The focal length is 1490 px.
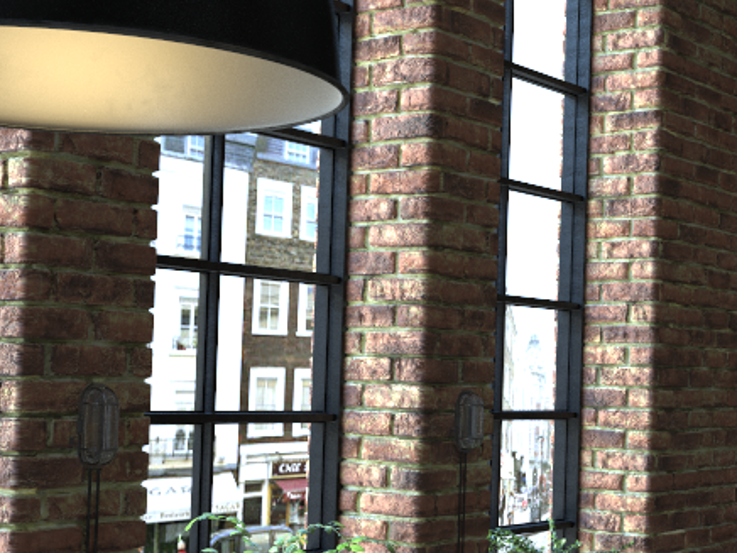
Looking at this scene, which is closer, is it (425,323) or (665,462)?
(425,323)

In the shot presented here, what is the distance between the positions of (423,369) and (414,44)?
792 mm

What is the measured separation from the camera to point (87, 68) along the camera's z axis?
1658mm

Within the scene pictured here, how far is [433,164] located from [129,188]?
1.01 meters

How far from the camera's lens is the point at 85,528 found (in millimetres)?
2713

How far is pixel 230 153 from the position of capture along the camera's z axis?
3464 millimetres

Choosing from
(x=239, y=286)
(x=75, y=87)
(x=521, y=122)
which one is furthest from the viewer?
(x=521, y=122)

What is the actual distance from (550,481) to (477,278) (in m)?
1.10

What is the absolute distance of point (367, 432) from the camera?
12.0 ft

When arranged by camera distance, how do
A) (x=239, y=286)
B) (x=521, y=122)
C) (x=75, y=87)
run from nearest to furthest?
(x=75, y=87) → (x=239, y=286) → (x=521, y=122)

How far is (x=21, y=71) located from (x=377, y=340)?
6.86ft

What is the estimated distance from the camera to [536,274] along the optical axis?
4.55m

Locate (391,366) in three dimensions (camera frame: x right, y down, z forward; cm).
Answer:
(6, 22, 363)

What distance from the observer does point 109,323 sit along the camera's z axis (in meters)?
2.76

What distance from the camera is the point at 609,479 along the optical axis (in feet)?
15.1

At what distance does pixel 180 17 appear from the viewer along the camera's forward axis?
119cm

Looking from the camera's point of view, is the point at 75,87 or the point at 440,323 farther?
the point at 440,323

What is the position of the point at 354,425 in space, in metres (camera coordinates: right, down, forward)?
(-0.03, 0.37, 3.68)

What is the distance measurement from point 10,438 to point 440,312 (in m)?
1.31

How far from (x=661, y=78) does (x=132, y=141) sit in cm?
226

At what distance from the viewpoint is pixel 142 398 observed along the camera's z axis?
2.83 meters

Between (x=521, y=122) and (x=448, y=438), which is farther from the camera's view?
(x=521, y=122)

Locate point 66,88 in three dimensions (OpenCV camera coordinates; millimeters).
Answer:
(-333, -206, 1655)
